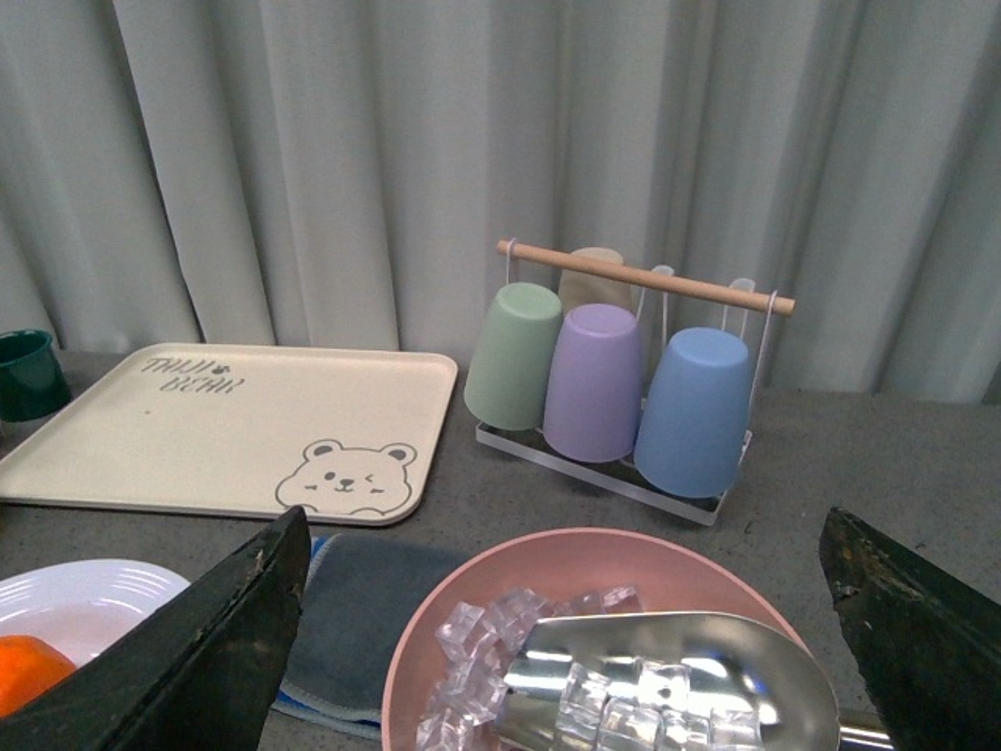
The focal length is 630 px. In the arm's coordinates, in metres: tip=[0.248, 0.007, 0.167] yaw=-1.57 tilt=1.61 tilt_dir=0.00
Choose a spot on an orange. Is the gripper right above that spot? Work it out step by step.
Orange: at (33, 665)
Going straight down, the gripper lands: below the picture
Gap right in the picture ≈ -0.270 m
Gap up in the picture ≈ 0.149 m
Picture right, in the arm's axes = (cos(yaw), sin(yaw)) = (cos(-1.57), sin(-1.57)) = (0.001, -1.000)
Picture up, in the arm's axes = (-sin(yaw), cos(yaw)) = (1.000, 0.001)
Move = gap right · picture right + gap up · picture up = -0.270 · (0.001, -1.000) + 0.149 · (1.000, 0.001) = (0.149, 0.270) m
Target = tip + move = (0.248, 0.007) + (0.149, 0.270) = (0.397, 0.277) m
Distance to move = √(0.149² + 0.270²) = 0.308 m
Lined up (within 0.02 m)? 0.308 ≥ 0.02, so no
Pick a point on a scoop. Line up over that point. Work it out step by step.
Scoop: at (748, 665)
Going straight down, the gripper lands: below the picture
Gap right in the picture ≈ 0.100 m
Gap up in the picture ≈ 0.112 m
Picture right, in the arm's axes = (cos(yaw), sin(yaw)) = (cos(-1.57), sin(-1.57)) = (0.001, -1.000)
Picture up, in the arm's axes = (-sin(yaw), cos(yaw)) = (1.000, 0.001)
Move = gap right · picture right + gap up · picture up = 0.100 · (0.001, -1.000) + 0.112 · (1.000, 0.001) = (0.112, -0.100) m
Target = tip + move = (0.248, 0.007) + (0.112, -0.100) = (0.360, -0.093) m
Distance to move = √(0.112² + (-0.100)²) = 0.150 m
Already lined up (within 0.02 m)? 0.150 ≥ 0.02, so no
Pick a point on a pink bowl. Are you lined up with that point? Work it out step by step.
Pink bowl: at (565, 564)
Going straight down, the gripper lands: below the picture
Gap right in the picture ≈ 0.024 m
Gap up in the picture ≈ 0.193 m
Picture right, in the arm's axes = (cos(yaw), sin(yaw)) = (cos(-1.57), sin(-1.57)) = (0.001, -1.000)
Picture up, in the arm's axes = (-sin(yaw), cos(yaw)) = (1.000, 0.001)
Move = gap right · picture right + gap up · picture up = 0.024 · (0.001, -1.000) + 0.193 · (1.000, 0.001) = (0.193, -0.024) m
Target = tip + move = (0.248, 0.007) + (0.193, -0.024) = (0.441, -0.017) m
Distance to move = √(0.193² + (-0.024)²) = 0.194 m
Lined up (within 0.02 m)? 0.194 ≥ 0.02, so no
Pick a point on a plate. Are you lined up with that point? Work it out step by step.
Plate: at (78, 606)
Going straight down, the gripper lands: below the picture
Gap right in the picture ≈ -0.299 m
Gap up in the picture ≈ 0.218 m
Picture right, in the arm's axes = (cos(yaw), sin(yaw)) = (cos(-1.57), sin(-1.57)) = (0.001, -1.000)
Picture up, in the arm's axes = (-sin(yaw), cos(yaw)) = (1.000, 0.001)
Move = gap right · picture right + gap up · picture up = -0.299 · (0.001, -1.000) + 0.218 · (1.000, 0.001) = (0.218, 0.299) m
Target = tip + move = (0.248, 0.007) + (0.218, 0.299) = (0.466, 0.306) m
Distance to move = √(0.218² + 0.299²) = 0.370 m
Lined up (within 0.02 m)? 0.370 ≥ 0.02, so no
